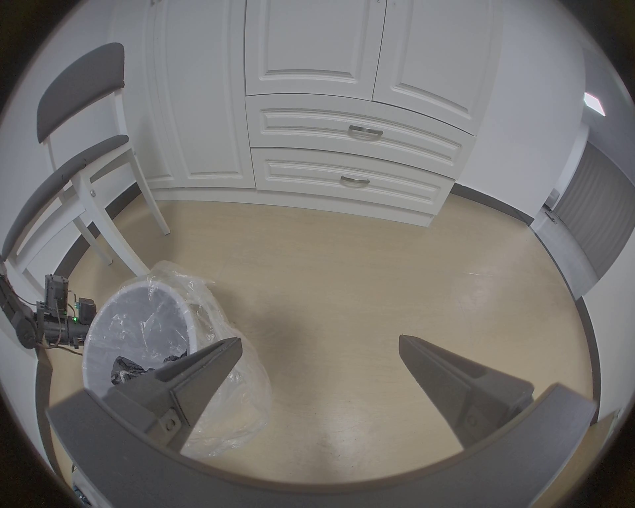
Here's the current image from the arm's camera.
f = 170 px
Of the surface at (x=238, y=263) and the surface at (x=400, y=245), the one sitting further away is the surface at (x=400, y=245).
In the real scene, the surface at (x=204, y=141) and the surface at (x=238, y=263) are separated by 51 cm, point to point.
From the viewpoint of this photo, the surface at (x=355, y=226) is 69 cm away.
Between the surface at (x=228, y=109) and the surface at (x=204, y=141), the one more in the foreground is the surface at (x=228, y=109).
